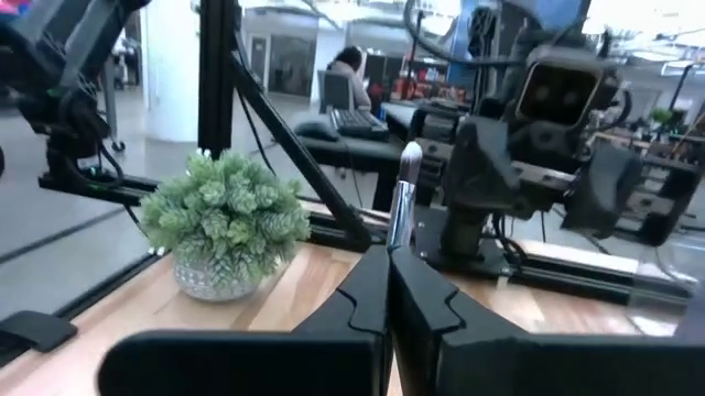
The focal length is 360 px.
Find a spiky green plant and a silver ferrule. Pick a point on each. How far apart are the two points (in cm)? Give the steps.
Spiky green plant: pixel (226, 216), depth ≈ 30.5 cm
Silver ferrule: pixel (400, 231), depth ≈ 10.8 cm
Difference across the image ≈ 12.3 cm
Depth difference = 30.5 - 10.8 = 19.7 cm
Total distance = √(difference across the image² + depth difference²) = √(12.3² + 19.7²) = 23.2 cm
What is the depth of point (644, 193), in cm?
23.2
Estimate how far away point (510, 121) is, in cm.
26.9
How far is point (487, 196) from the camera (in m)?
0.206
